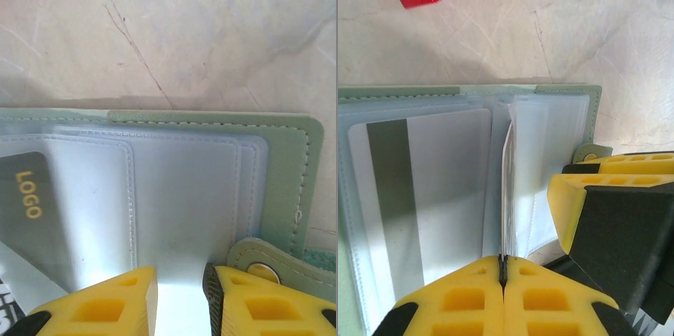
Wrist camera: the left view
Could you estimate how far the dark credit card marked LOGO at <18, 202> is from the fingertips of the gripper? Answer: 6.5 centimeters
